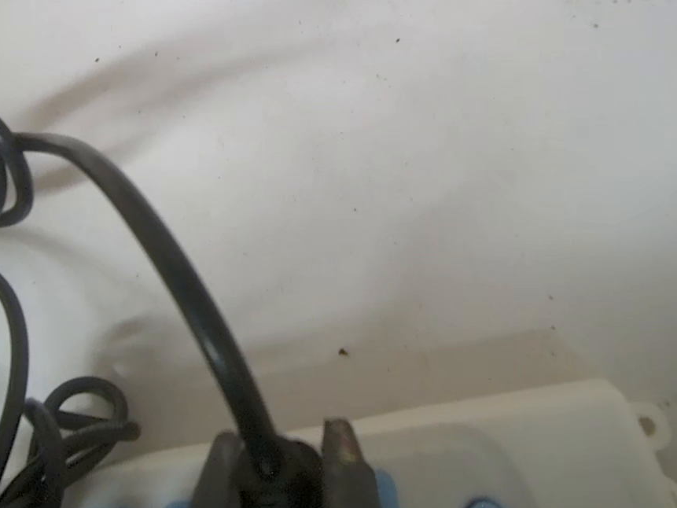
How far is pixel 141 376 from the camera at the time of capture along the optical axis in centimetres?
17.1

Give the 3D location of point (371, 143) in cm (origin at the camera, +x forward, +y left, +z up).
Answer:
(17.0, -1.0, 3.4)

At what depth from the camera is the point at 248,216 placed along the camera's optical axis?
173 mm

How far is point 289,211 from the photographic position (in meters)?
0.171

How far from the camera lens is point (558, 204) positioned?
0.516 feet

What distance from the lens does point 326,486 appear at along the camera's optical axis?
8.1 centimetres

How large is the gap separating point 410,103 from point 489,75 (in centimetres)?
2.5

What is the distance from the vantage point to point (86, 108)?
193 millimetres

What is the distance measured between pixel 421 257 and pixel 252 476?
89 mm

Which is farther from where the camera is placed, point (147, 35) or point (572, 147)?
point (147, 35)

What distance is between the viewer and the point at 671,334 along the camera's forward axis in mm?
148

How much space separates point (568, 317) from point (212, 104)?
0.416 feet

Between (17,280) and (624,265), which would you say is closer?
(624,265)

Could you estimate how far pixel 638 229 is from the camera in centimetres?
15.3

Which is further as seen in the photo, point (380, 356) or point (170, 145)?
point (170, 145)

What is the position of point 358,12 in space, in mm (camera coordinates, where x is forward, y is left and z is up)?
(179, -7, 80)

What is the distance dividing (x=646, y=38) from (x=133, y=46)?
0.176 metres

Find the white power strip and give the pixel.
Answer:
(568, 434)
